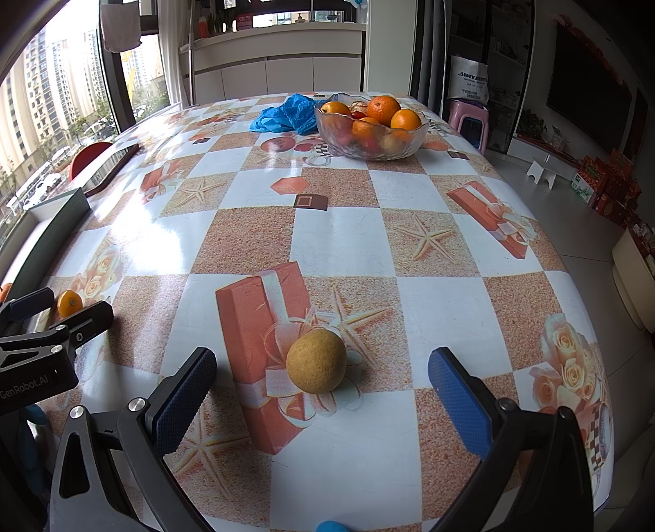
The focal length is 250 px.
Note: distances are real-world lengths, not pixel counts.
distance the point at 497,350 to the point at 113,294:
25.2 centimeters.
lens-to-point at 267,485 distance:
7.8 centimeters.
more distant: the point at 374,450 or the point at 199,131:
The point at 199,131.
range to the point at 323,207:
18.5 centimeters.
the point at 373,266 depth value:
15.0 centimeters.
camera-nearest of the point at 113,294 and the point at 497,350:
The point at 497,350.
Distance (the point at 374,450, the point at 373,266):
10.2 centimeters.
